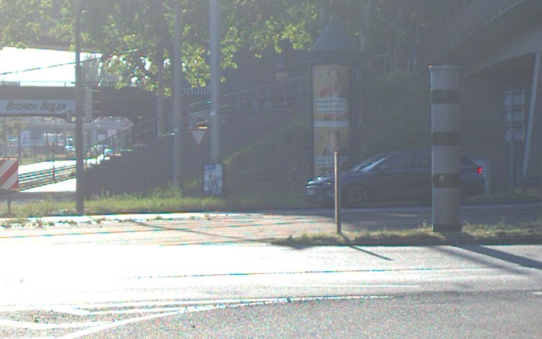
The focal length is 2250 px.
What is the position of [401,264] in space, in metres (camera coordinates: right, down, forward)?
(1.58, 1.14, 27.19)

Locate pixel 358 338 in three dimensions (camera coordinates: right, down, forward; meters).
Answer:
(0.68, 1.31, 17.62)

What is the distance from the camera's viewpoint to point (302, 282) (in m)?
24.0

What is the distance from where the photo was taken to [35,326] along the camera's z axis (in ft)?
60.6

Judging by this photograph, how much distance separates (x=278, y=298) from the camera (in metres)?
21.8

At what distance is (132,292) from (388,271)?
4.28 metres

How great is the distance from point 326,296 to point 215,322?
339 centimetres

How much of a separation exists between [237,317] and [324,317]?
29.6 inches

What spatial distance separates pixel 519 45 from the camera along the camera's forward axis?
76641mm

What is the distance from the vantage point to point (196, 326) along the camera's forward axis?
61.1 feet

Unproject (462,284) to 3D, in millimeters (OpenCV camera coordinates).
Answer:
(2009, 1205, 23635)

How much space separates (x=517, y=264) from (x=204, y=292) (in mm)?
5794

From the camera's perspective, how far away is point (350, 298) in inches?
853

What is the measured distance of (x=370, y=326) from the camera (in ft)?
61.4

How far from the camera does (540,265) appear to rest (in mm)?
27298

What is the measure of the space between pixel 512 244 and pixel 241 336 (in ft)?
47.2

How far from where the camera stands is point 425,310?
65.6 feet
